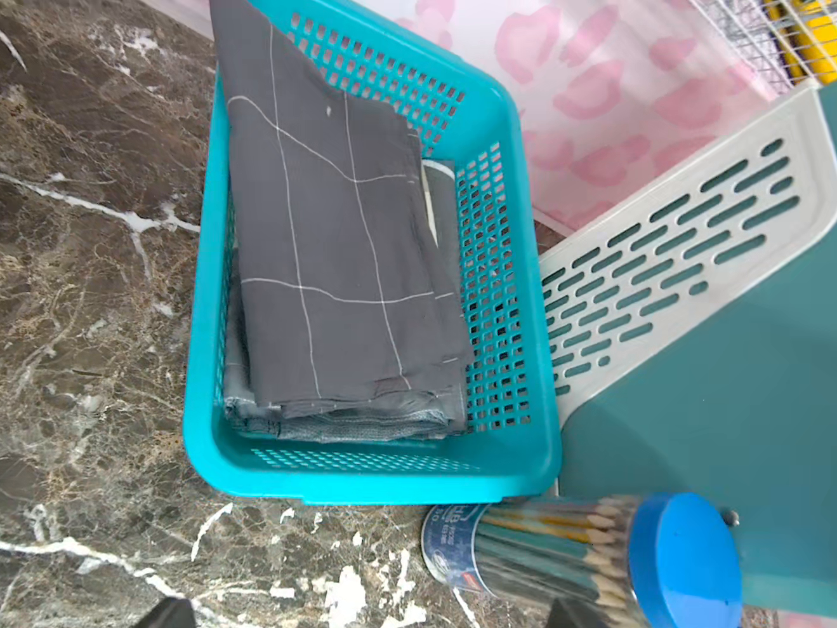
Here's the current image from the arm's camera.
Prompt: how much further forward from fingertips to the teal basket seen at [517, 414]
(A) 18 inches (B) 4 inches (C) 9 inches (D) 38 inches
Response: (C)

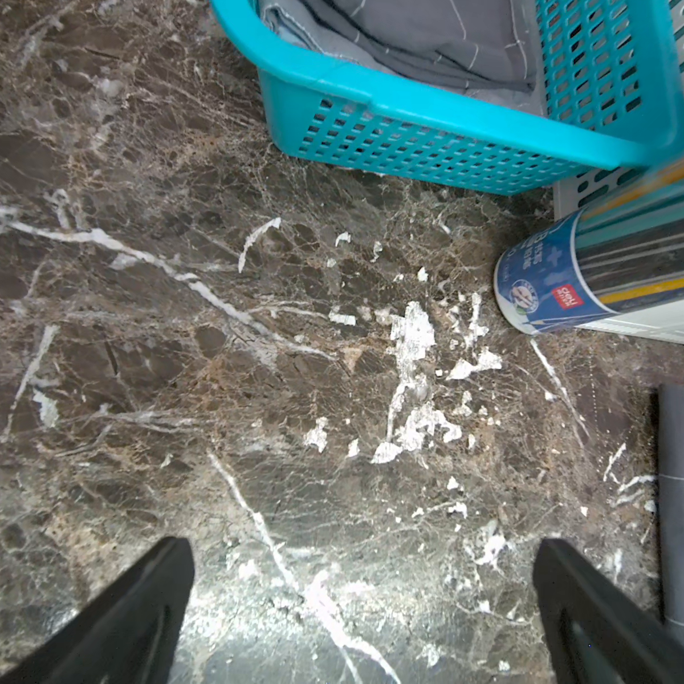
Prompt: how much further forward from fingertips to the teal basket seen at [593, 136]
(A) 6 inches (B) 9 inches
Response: (A)

